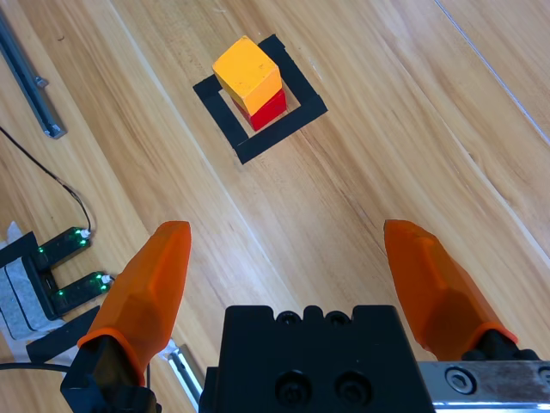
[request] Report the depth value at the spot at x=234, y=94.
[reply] Approx. 28.4 centimeters
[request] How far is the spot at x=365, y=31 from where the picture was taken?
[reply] Approx. 34.4 centimeters
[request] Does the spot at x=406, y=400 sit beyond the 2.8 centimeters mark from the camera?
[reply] Yes
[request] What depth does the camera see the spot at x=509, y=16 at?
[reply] Approx. 33.1 centimeters
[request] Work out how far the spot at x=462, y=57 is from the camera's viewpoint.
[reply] Approx. 33.1 centimeters
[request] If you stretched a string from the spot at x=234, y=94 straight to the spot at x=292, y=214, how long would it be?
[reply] Approx. 12.4 centimeters
